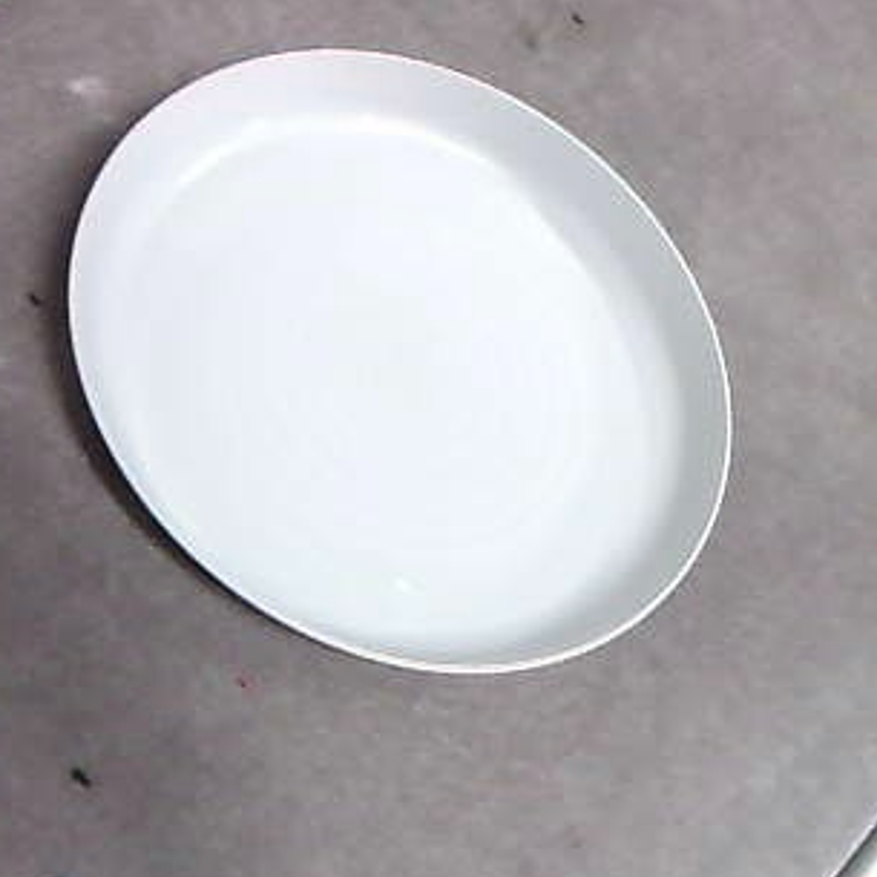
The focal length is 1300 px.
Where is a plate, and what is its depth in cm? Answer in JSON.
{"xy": [398, 352], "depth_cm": 36.4}
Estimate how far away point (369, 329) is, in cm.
36.3
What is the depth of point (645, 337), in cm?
40.0
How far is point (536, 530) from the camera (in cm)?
36.4
